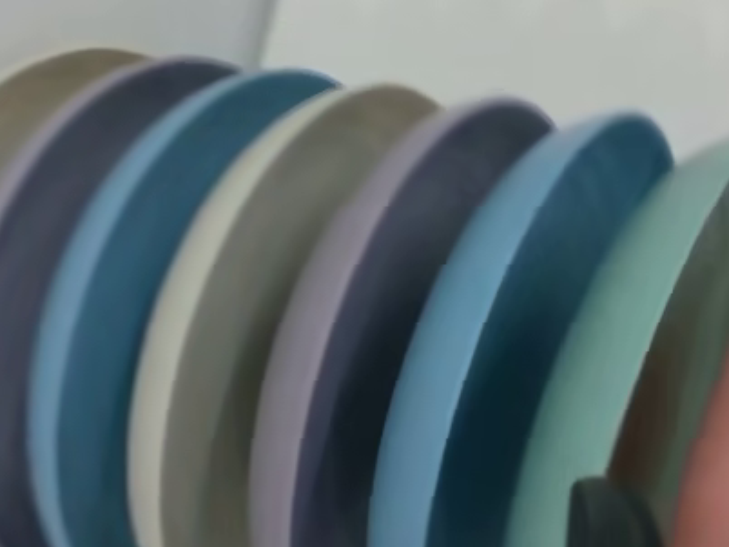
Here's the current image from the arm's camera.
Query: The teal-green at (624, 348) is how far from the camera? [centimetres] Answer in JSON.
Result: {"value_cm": 24.1}
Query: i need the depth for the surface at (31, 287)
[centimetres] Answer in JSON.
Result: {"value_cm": 32.2}
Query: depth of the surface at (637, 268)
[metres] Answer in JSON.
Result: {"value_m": 0.252}
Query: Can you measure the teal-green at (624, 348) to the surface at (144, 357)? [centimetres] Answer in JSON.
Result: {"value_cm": 12.0}
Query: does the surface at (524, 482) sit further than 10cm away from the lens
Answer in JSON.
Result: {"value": true}
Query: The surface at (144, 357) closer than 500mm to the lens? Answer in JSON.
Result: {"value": true}
